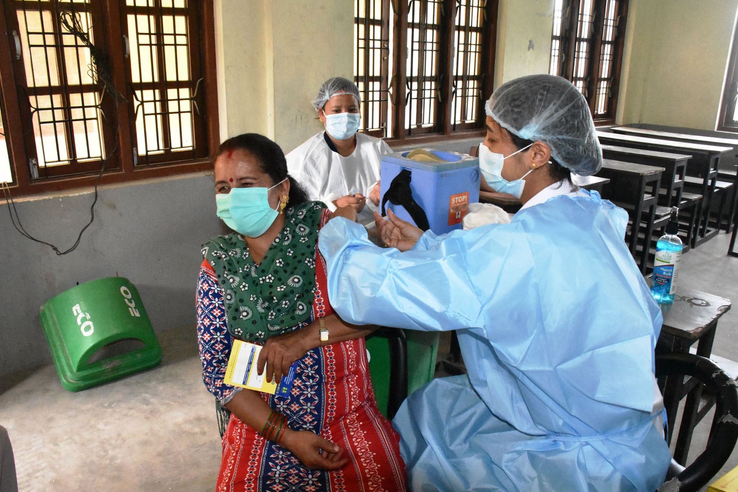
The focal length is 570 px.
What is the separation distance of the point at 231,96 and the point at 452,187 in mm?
2440

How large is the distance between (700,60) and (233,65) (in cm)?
624

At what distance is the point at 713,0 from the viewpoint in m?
6.81

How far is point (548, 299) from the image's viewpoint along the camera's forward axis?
4.02 ft

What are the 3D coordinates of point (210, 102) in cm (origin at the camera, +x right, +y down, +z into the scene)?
(-98, -89, 351)

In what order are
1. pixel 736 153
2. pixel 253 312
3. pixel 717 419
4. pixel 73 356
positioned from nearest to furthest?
pixel 717 419 < pixel 253 312 < pixel 73 356 < pixel 736 153

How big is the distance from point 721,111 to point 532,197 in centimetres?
695

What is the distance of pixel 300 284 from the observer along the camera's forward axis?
1.62m

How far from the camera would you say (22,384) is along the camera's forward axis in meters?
2.91

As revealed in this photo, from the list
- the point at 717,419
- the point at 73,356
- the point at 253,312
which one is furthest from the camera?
the point at 73,356

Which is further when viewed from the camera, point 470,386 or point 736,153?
point 736,153

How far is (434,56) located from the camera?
5.10 metres

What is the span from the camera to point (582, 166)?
4.80ft

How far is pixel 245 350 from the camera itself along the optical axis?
1.54m

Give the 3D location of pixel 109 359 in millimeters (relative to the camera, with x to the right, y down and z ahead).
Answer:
(-1354, 593, 2944)

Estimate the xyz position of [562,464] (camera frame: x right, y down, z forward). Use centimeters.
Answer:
(44, 50, 128)

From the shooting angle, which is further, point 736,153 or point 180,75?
point 736,153

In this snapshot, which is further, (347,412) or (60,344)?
(60,344)

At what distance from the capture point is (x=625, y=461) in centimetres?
126

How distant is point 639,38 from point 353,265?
24.5ft

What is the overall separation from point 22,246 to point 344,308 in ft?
7.58

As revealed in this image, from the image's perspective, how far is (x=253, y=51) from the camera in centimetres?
354

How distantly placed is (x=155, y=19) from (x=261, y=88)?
727 mm
